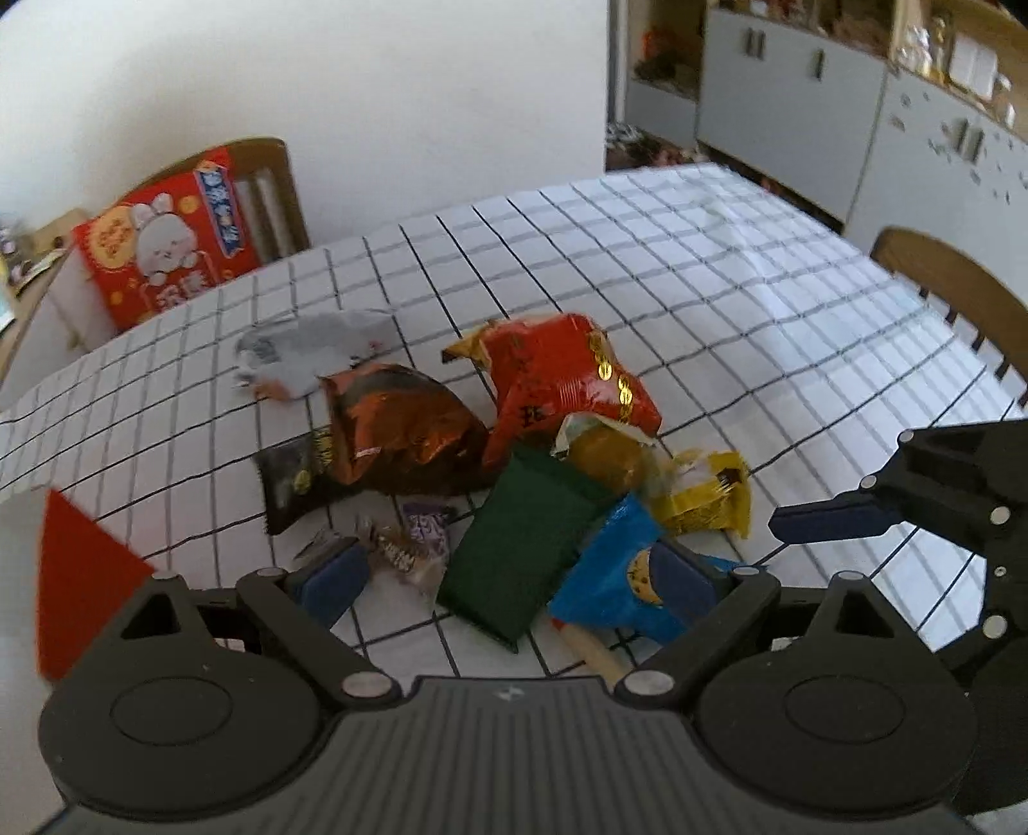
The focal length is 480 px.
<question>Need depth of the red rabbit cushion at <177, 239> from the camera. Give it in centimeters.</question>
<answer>Around 70.3 cm.</answer>
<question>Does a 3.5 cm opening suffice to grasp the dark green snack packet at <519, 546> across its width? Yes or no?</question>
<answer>No.</answer>
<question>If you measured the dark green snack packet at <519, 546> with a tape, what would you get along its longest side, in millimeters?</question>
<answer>Around 86 mm.</answer>
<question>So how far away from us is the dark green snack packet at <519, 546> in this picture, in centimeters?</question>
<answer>Around 21.2 cm.</answer>
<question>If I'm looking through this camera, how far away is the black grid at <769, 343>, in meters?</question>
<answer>Around 0.321 m.</answer>
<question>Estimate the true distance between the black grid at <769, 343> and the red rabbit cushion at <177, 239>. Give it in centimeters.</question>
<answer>Around 96.0 cm.</answer>
